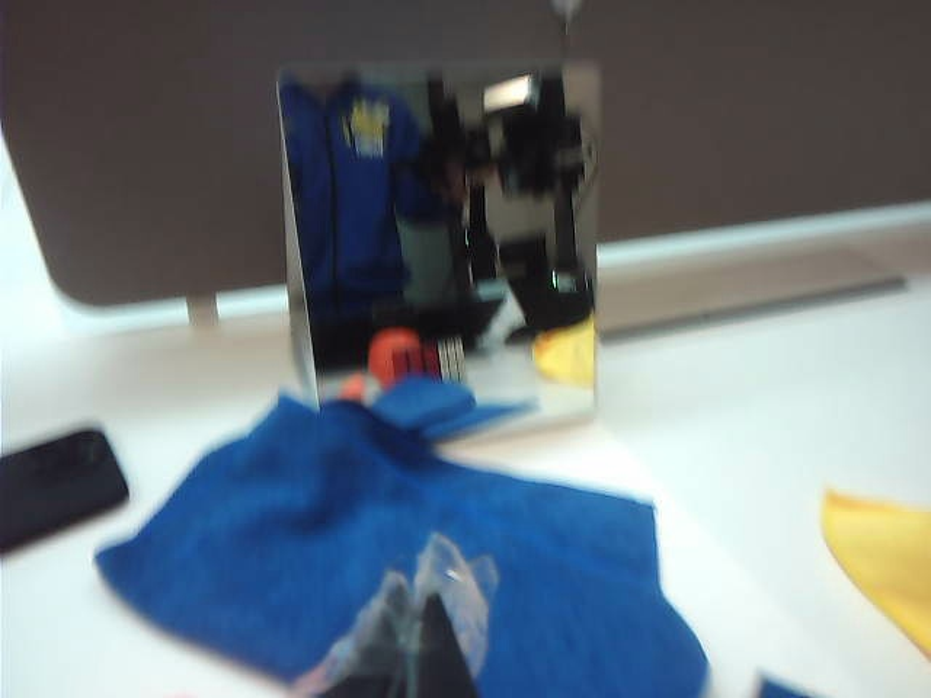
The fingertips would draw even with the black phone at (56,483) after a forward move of 24.1 cm.
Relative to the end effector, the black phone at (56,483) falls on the left.
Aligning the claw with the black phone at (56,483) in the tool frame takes 24.5 cm to the left and 18.2 cm down.
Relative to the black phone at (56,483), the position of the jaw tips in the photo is lower.
